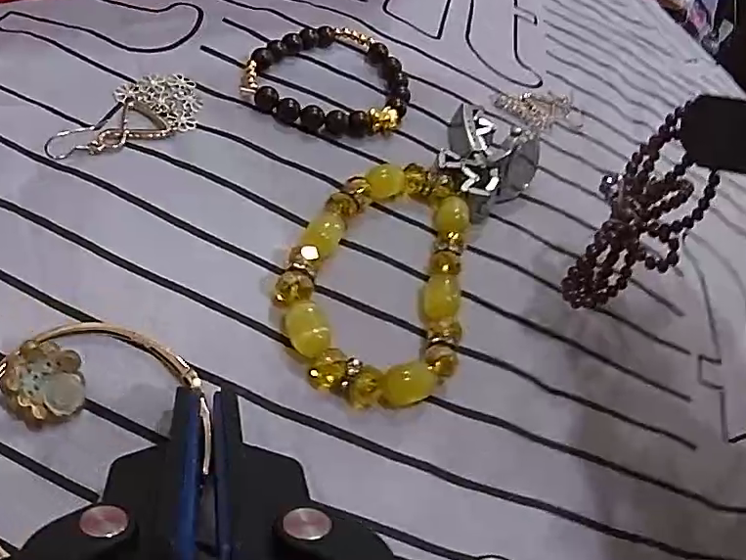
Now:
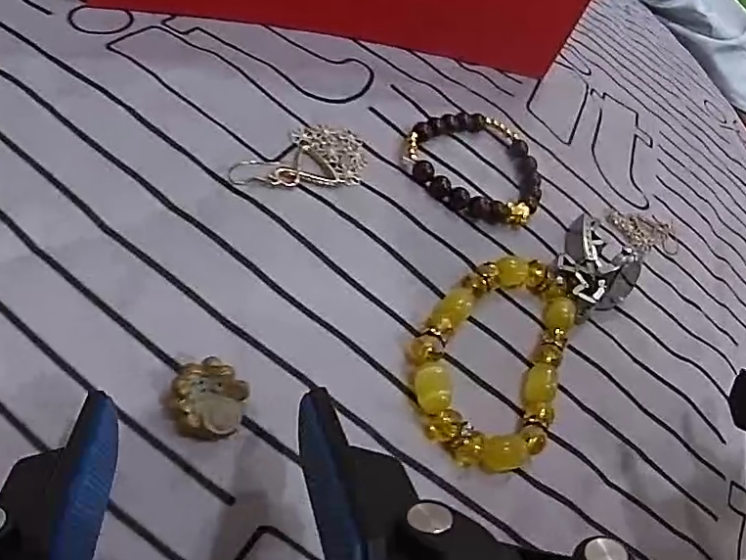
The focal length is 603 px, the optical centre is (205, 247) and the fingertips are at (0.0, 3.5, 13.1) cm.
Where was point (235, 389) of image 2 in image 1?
[65, 361]
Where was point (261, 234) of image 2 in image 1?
[90, 205]
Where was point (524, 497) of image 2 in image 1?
[445, 428]
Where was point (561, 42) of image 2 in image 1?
out of view
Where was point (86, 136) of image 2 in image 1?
out of view
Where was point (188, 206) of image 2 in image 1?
[9, 194]
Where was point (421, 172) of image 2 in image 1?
[265, 99]
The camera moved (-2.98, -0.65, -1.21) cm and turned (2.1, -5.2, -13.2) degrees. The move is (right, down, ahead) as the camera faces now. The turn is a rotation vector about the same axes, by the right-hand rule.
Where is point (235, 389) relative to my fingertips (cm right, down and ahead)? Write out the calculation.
In image 1: (65, 361)
Lens distortion: small
Without the rotation = (65, 361) rotated by (-2.1, 5.2, 13.2) degrees = (96, 353)
Disparity in x = 96 - 235 = -139 px
Pixels from centre = 96 - 205 = -109 px
Depth = (focal length * move right - pixels from centre * move ahead) / disparity = (603 * (-2.98) - (-109) * (-1.21)) / (-139) = (-1796.94 - 131.89) / (-139) = -1928.83 / (-139) = 13.9 cm
Right of the camera = (x - centre x) * depth / focal length = (235 - 205) * 13.9 / 603 = 0.7 cm
Down from the camera = (y - centre y) * depth / focal length = (389 - 247) * 13.9 / 603 = 3.3 cm
Offset = (right, down, depth) - fingertips = (0.7, 3.3, 13.9) - (0.0, 3.5, 13.1) = (0.7, -0.2, 0.8) cm
If I closed now, would that point be between the fingertips? maybe
